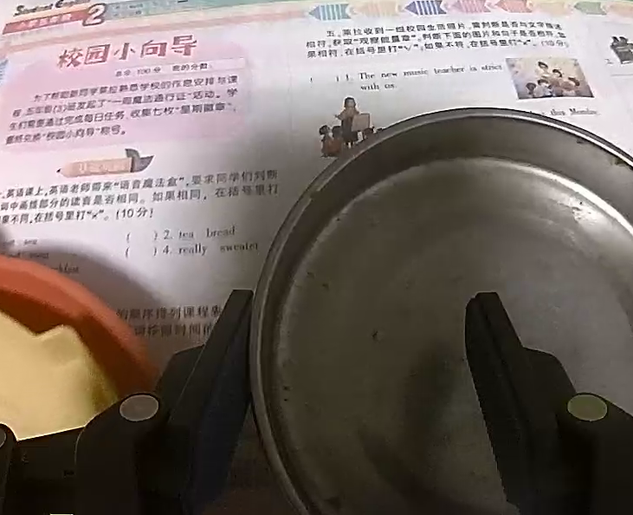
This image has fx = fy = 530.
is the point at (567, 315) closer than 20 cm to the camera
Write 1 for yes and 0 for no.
1
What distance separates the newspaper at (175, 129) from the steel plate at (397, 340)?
10.6 cm
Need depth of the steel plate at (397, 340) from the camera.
14.1 cm
